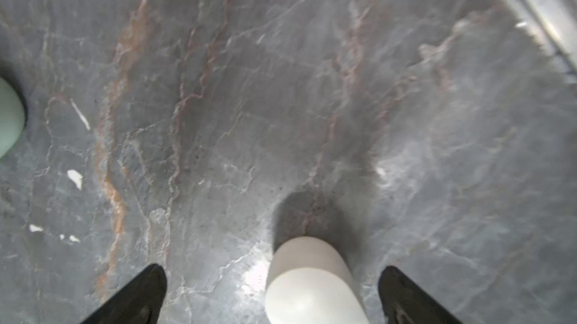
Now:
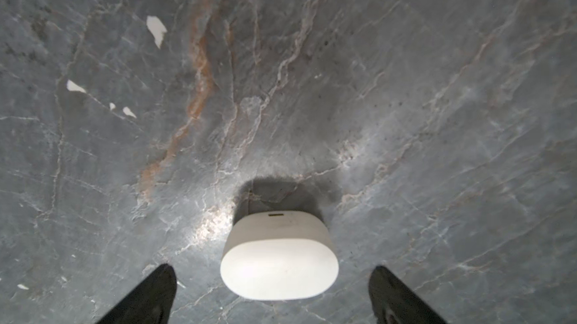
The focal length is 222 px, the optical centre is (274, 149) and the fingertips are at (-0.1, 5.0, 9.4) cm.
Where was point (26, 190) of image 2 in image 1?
[22, 309]
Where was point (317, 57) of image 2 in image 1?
[194, 168]
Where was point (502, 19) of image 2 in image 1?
[337, 101]
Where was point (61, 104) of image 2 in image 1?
[29, 242]
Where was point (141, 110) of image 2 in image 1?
[81, 236]
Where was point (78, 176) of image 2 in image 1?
[53, 294]
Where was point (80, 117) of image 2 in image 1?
[43, 249]
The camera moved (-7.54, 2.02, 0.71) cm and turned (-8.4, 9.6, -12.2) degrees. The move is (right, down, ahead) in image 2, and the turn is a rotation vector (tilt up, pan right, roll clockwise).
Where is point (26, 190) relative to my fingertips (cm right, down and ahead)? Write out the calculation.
Match in image 1: (22, 309)
Lens distortion: small
Corrected for the turn = (22, 309) rotated by (8.4, -9.6, 12.2) degrees = (-87, 229)
Shift in x = -87 - 26 = -113 px
Pixels from centre = -87 - 274 = -361 px
Depth = (focal length * move right - pixels from centre * move ahead) / shift = (222 * (-7.54) - (-361) * 0.71) / (-113) = (-1673.88 - (-256.31)) / (-113) = -1417.57 / (-113) = 12.5 cm
Right of the camera ~ -14.0 cm
Down from the camera ~ 2.1 cm
Offset = (right, down, depth) - fingertips = (-14.0, 2.1, 12.5) - (-0.1, 5.0, 9.4) = (-13.9, -2.9, 3.1) cm
Would closing now pinch that exact spot? no
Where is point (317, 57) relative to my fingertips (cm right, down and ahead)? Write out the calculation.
Match in image 1: (194, 168)
Lens distortion: small
Corrected for the turn = (194, 168) rotated by (8.4, -9.6, 12.2) degrees = (150, 113)
Shift in x = 150 - 317 = -167 px
Pixels from centre = 150 - 274 = -124 px
Depth = (focal length * move right - pixels from centre * move ahead) / shift = (222 * (-7.54) - (-124) * 0.71) / (-167) = (-1673.88 - (-88.04)) / (-167) = -1585.84 / (-167) = 9.5 cm
Right of the camera ~ 1.9 cm
Down from the camera ~ -3.7 cm
Offset = (right, down, depth) - fingertips = (1.9, -3.7, 9.5) - (-0.1, 5.0, 9.4) = (2.0, -8.7, 0.1) cm
Would closing now pinch that exact spot? no
